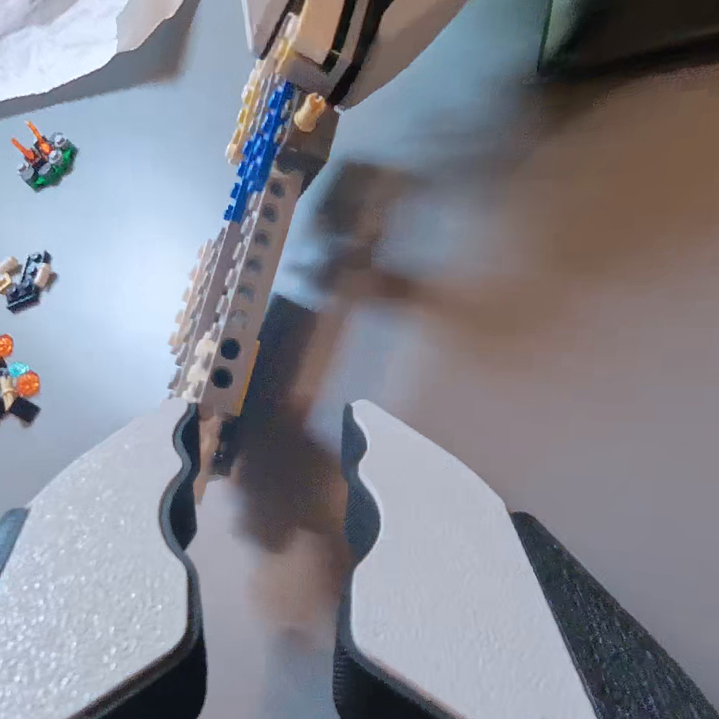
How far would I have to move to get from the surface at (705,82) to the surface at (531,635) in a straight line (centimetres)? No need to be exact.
roughly 19 centimetres
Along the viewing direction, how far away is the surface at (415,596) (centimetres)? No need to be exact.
roughly 8 centimetres
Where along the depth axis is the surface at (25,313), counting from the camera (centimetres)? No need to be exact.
roughly 25 centimetres
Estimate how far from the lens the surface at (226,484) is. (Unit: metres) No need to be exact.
roughly 0.18 metres
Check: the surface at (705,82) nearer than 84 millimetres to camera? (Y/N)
N
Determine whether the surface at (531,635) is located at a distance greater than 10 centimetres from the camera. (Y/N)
N
